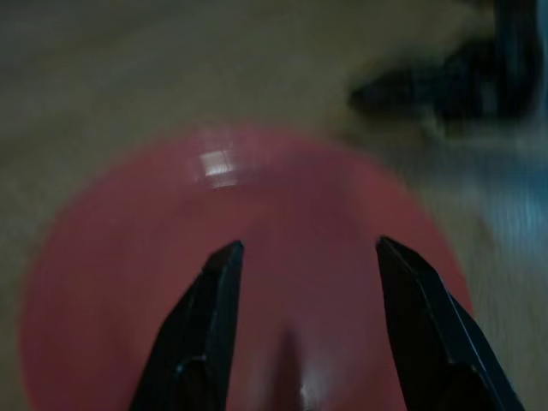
Estimate how far from the lens pixel (x=482, y=44) is. (in inches) approximately 8.1 in
Would you say pixel (x=396, y=323) or pixel (x=378, y=98) is farther from the camera? pixel (x=378, y=98)
Depth estimate for pixel (x=234, y=153), please. (in inches) approximately 8.9 in
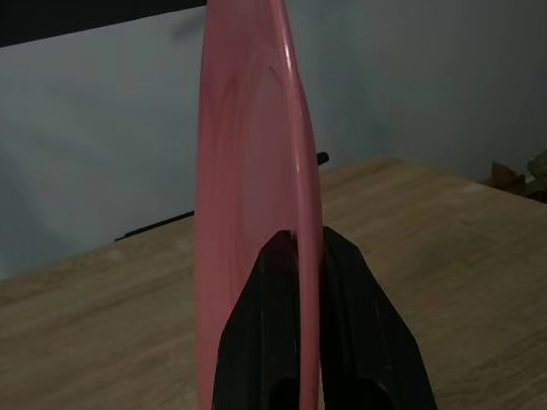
Estimate how far from the lens pixel (x=290, y=350) is. (in inches) approximately 2.7 in
Would you say pixel (x=544, y=185) or pixel (x=53, y=385) is farther from the camera? pixel (x=544, y=185)
Depth estimate for pixel (x=114, y=388), please. (in inches) approximately 11.7 in
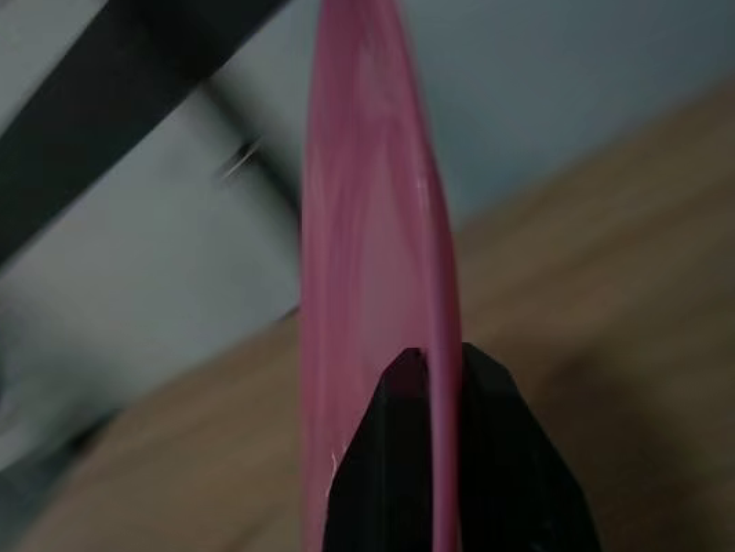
Estimate how far from the lens pixel (x=344, y=233) is. (in inches) approximately 6.9 in
Depth estimate for pixel (x=446, y=289), please. (in inches) approximately 3.0 in
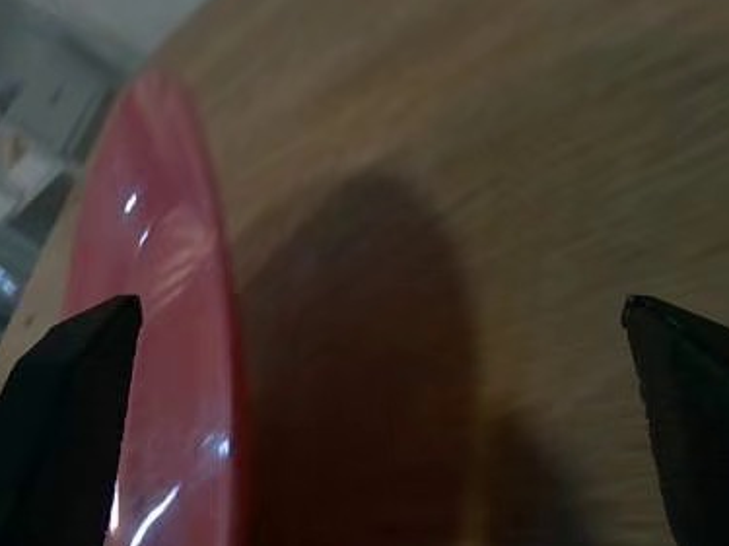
Estimate how far from the lens pixel (x=294, y=255) is. (in inches) approximately 10.9 in
Depth estimate for pixel (x=463, y=228), please. (in inches) approximately 8.0 in
